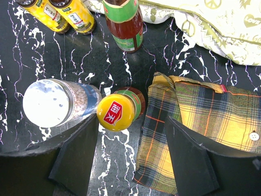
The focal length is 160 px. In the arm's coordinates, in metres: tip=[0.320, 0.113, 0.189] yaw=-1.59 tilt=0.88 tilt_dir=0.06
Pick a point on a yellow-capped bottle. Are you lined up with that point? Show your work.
Yellow-capped bottle: at (116, 115)
Where the gripper would land if lowered vertically: (130, 120)
Offset right in the picture ≈ -0.010 m
Offset up in the picture ≈ 0.006 m
Picture right, in the arm's axes = (cos(yaw), sin(yaw)) = (cos(-1.59), sin(-1.59)) = (-0.019, -1.000)
Picture up, in the arm's axes = (-sin(yaw), cos(yaw)) = (1.000, -0.019)
Move = offset right · picture right + offset up · picture up = -0.010 · (-0.019, -1.000) + 0.006 · (1.000, -0.019) = (0.006, 0.010) m
Target = tip + move = (0.320, 0.113) + (0.006, 0.010) = (0.326, 0.123) m
Length of the move = √(0.006² + 0.010²) = 0.012 m
Lined up (within 0.02 m)? 0.012 < 0.02, so yes
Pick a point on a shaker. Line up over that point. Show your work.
Shaker: at (53, 102)
Where the gripper would land if lowered vertically: (130, 120)
Offset right in the picture ≈ -0.090 m
Offset up in the picture ≈ 0.017 m
Picture right, in the arm's axes = (cos(yaw), sin(yaw)) = (cos(-1.59), sin(-1.59)) = (-0.019, -1.000)
Picture up, in the arm's axes = (-sin(yaw), cos(yaw)) = (1.000, -0.019)
Move = offset right · picture right + offset up · picture up = -0.090 · (-0.019, -1.000) + 0.017 · (1.000, -0.019) = (0.019, 0.090) m
Target = tip + move = (0.320, 0.113) + (0.019, 0.090) = (0.339, 0.203) m
Length of the move = √(0.019² + 0.090²) = 0.092 m
Already lined up (within 0.02 m)? 0.092 ≥ 0.02, so no
